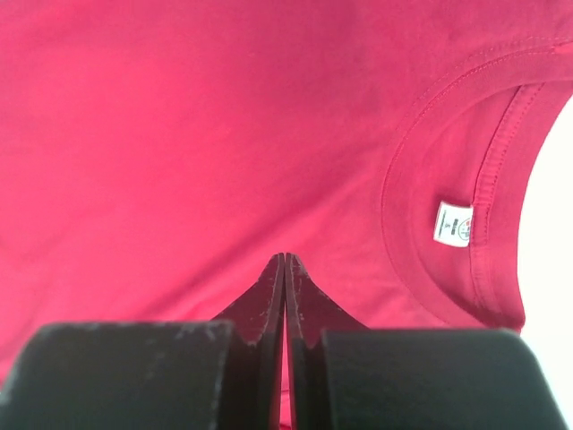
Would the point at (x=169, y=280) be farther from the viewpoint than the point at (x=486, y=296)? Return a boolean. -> True
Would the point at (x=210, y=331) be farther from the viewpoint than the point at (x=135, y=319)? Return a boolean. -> False
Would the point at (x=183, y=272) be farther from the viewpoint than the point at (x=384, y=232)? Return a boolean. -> True
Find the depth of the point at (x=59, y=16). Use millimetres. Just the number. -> 198
